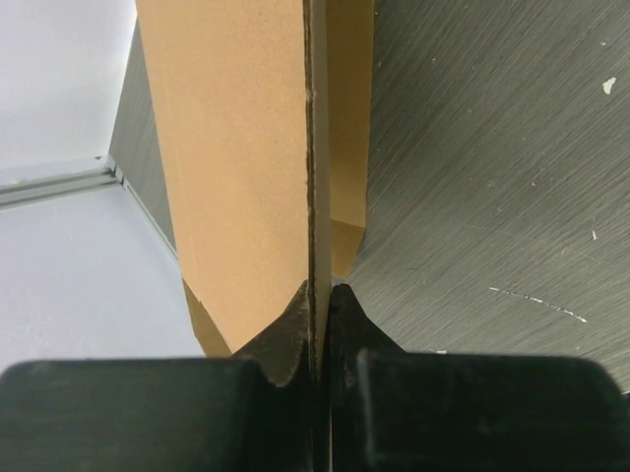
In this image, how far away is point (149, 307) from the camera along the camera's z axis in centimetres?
74.8

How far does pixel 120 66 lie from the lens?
679 millimetres

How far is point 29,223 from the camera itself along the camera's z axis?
2.410ft

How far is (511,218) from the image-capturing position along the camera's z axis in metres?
0.348

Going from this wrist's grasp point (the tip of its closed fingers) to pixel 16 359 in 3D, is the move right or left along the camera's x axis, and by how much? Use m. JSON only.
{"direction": "left", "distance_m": 0.423}

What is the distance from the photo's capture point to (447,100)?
13.96 inches

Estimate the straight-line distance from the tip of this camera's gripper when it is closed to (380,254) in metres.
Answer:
0.308

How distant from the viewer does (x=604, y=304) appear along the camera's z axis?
0.319m

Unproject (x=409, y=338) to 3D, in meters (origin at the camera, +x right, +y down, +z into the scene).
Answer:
(0.104, 0.112, 0.458)

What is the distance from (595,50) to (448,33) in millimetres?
108

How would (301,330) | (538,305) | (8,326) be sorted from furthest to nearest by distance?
(8,326) > (538,305) > (301,330)

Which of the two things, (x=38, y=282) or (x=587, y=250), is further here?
(x=38, y=282)

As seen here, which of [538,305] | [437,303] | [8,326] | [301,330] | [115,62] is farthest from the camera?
[115,62]

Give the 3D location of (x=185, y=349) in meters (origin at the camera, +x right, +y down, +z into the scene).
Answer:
(-0.220, 0.194, 0.731)

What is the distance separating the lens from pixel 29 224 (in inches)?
28.87

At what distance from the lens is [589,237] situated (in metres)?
0.314

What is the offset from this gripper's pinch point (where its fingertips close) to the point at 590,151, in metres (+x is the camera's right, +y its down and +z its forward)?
(0.195, -0.079, 0.148)

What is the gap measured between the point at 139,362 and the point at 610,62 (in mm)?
344

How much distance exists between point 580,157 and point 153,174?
61.5 centimetres

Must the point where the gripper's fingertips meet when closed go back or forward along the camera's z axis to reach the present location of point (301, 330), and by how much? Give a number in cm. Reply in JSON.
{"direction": "back", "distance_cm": 5.3}

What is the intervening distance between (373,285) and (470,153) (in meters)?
0.181

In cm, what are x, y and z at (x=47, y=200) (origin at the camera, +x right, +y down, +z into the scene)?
(-47.9, -6.5, 77.6)

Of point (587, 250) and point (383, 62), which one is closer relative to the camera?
point (587, 250)

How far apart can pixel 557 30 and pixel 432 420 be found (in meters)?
0.343

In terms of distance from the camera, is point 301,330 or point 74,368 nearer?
point 74,368

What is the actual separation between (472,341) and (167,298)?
21.93 inches

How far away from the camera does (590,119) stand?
0.956 ft
